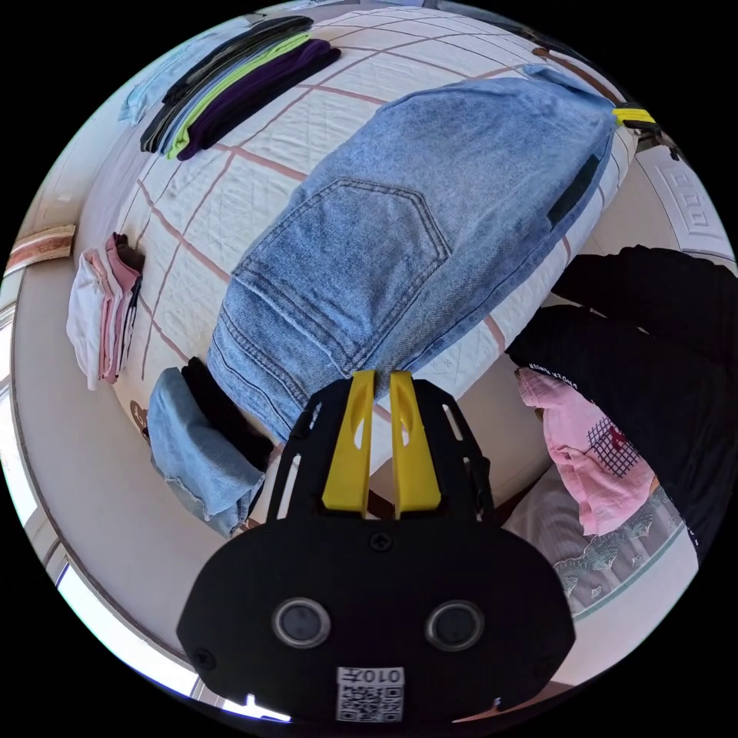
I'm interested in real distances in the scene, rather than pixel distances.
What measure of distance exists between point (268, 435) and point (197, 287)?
0.24m

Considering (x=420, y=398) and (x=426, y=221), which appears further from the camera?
(x=426, y=221)

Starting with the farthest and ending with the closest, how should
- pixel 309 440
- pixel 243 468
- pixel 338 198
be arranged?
pixel 243 468 > pixel 338 198 > pixel 309 440

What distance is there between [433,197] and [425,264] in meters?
0.08

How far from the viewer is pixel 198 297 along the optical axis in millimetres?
246

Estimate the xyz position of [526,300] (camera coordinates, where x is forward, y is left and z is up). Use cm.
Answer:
(21.7, -19.2, 9.4)

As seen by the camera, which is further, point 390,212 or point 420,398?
point 390,212

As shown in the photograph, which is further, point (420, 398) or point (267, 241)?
point (267, 241)

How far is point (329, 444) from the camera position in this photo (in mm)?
80

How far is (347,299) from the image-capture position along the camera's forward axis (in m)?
0.21

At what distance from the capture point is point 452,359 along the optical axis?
24.0 cm

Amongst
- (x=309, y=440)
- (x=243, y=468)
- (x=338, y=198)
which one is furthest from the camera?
(x=243, y=468)

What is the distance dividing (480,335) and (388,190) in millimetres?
189

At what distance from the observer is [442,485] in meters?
0.07

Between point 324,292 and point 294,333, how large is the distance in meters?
0.05

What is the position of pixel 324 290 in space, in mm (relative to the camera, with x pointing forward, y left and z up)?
(200, 45, 84)

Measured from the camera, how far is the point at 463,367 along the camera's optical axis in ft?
0.80

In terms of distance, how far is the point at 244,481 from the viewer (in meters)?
0.23

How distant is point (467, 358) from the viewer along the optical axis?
23.9 cm

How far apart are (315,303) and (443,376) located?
0.543 ft

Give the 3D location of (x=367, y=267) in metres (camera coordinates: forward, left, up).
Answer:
(0.198, 0.004, 0.108)

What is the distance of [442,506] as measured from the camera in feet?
0.20

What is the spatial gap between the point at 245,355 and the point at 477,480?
0.24 meters
